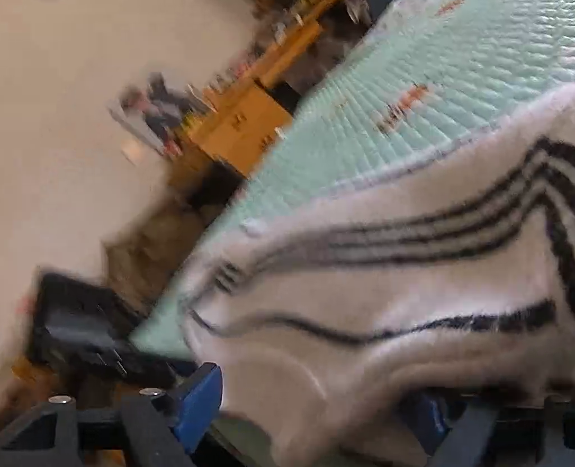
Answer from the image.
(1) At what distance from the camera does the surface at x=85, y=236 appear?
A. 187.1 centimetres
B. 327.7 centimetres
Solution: A. 187.1 centimetres
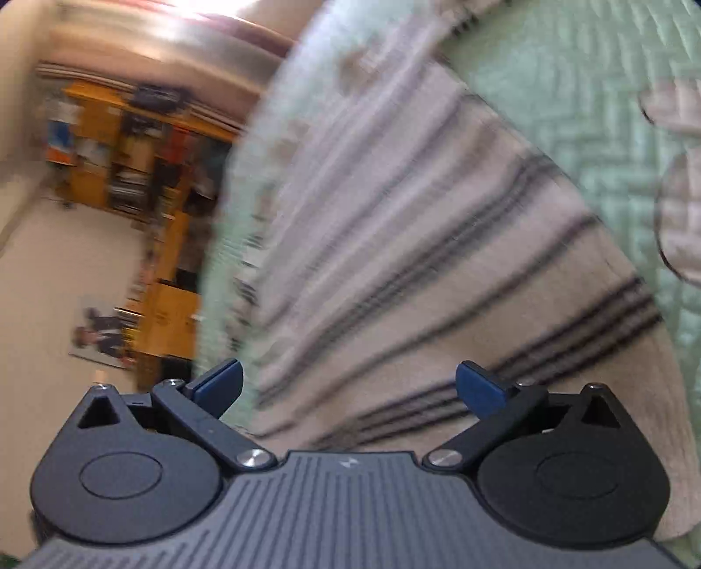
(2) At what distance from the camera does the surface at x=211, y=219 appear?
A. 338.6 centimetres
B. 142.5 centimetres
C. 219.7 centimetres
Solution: C. 219.7 centimetres
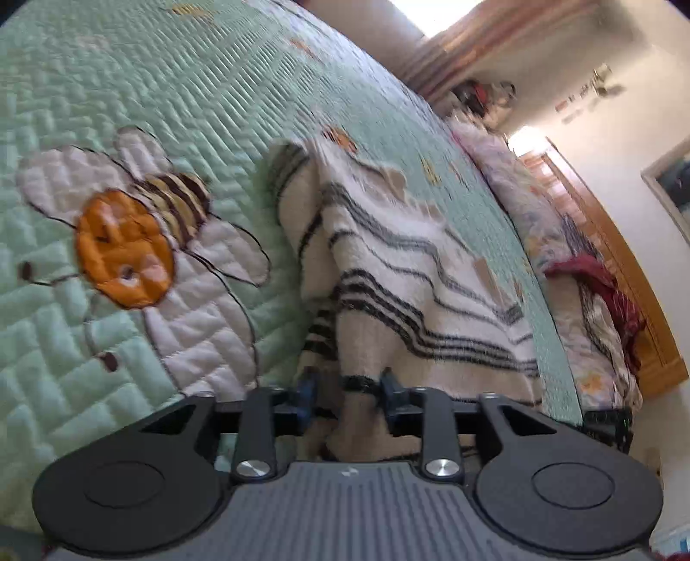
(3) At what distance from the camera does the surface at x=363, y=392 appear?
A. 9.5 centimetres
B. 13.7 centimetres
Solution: B. 13.7 centimetres
